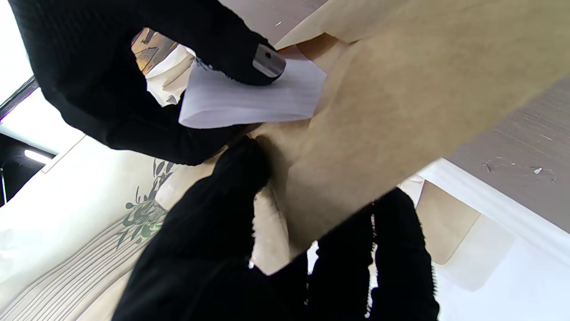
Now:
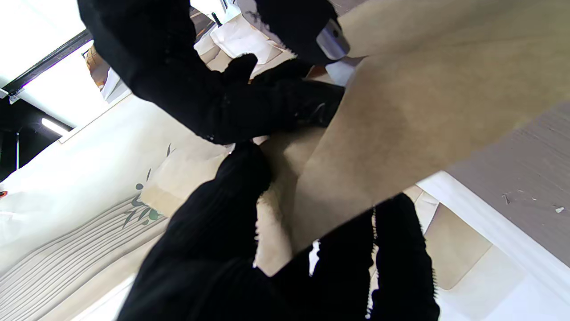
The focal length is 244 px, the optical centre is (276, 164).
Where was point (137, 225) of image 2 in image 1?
[131, 245]
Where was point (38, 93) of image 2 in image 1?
[17, 126]
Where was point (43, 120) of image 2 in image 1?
[26, 152]
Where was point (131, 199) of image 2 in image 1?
[122, 219]
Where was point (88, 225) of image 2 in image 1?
[81, 252]
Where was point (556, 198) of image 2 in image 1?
[532, 159]
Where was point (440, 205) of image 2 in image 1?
[426, 182]
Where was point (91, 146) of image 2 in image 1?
[76, 171]
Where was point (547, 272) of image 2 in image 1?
[536, 233]
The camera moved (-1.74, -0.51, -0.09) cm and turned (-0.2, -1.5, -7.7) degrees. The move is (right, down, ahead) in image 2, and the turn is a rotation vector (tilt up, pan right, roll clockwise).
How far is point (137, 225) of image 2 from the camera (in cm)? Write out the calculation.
Same point in image 1: (131, 245)
Lens distortion: small
Without the rotation = (131, 245) rotated by (0.2, 1.5, 7.7) degrees = (130, 223)
Parallax in x = 130 - 137 = -7 px, too small to triangulate
Estimated depth ≈ 61.1 cm
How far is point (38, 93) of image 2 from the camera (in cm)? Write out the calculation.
Same point in image 1: (17, 126)
Lens distortion: too large to triangulate
Estimated depth ≈ 229.9 cm
